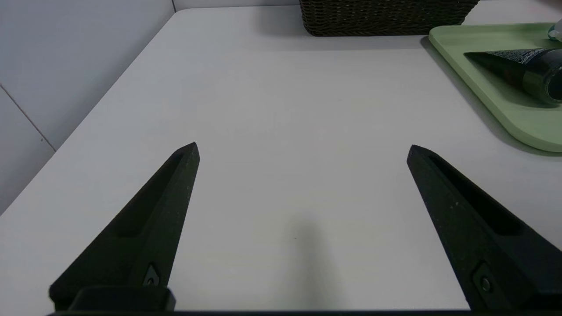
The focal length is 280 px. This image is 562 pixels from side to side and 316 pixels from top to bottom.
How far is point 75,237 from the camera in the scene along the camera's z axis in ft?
0.668

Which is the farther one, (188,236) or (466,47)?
(466,47)

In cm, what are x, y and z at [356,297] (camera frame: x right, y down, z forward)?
(4.5, 8.1, 16.7)

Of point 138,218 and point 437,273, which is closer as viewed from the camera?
point 138,218

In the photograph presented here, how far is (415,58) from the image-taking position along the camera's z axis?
1.236 ft

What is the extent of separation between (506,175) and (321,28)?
0.313 m

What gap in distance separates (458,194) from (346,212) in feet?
0.406

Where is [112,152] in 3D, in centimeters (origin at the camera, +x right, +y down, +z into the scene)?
(-16.0, -0.7, 26.7)

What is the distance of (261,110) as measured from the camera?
0.998 feet

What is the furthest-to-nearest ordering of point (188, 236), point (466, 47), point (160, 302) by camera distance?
point (466, 47)
point (188, 236)
point (160, 302)

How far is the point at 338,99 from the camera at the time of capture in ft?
1.028

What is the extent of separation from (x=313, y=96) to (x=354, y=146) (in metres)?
0.090

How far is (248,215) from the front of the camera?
21.1 cm

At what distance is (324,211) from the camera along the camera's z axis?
8.29 inches

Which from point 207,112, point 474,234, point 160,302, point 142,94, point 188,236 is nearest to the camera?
point 160,302

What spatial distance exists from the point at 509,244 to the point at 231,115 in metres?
0.263

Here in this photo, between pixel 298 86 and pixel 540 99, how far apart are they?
0.815ft

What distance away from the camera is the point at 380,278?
0.174m

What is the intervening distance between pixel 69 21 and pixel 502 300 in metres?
0.411

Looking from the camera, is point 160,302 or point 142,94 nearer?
point 160,302

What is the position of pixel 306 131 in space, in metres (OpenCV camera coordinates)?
(0.025, -0.028, 0.277)

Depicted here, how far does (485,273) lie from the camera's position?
0.247ft

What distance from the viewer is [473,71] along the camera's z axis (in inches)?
13.42
